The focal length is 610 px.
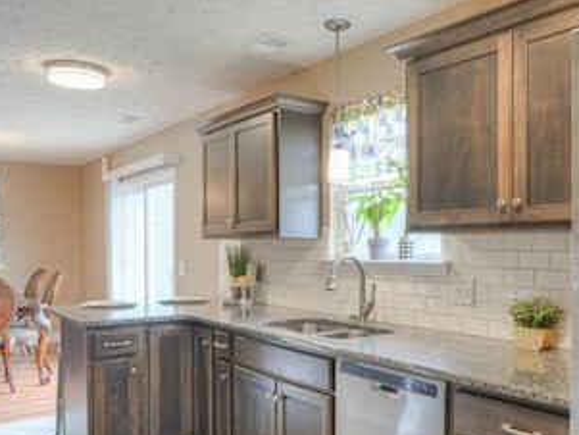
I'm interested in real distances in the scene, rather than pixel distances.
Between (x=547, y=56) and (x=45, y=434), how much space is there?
4119 millimetres

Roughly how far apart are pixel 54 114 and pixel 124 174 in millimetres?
1435

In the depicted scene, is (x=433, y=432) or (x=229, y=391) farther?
(x=229, y=391)

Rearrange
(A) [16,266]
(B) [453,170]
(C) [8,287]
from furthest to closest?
(A) [16,266] → (C) [8,287] → (B) [453,170]

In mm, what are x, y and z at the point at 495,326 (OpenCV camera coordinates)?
(918, 484, 2570)

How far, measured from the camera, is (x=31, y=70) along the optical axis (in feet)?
14.2

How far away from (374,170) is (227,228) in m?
1.20

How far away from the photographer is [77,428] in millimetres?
3683

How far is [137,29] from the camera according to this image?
3.46 metres

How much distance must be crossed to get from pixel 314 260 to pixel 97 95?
2.33m

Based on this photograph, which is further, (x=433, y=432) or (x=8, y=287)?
(x=8, y=287)

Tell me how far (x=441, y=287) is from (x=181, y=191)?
3.38m

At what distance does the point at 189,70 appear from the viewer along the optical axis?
4.20 m

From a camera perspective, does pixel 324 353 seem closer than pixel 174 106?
Yes

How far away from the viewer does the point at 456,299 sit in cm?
277

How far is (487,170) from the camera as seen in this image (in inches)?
87.2

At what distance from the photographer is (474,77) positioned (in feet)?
7.54

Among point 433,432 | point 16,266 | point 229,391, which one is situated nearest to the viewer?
point 433,432

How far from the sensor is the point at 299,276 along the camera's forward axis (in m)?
3.98

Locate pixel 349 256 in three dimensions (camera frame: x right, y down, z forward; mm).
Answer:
(314, 204, 3077)

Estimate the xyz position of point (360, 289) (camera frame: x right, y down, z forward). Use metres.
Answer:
(0.39, 0.39, 3.22)

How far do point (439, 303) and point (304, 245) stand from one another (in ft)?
4.09

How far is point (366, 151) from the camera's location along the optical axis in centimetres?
343
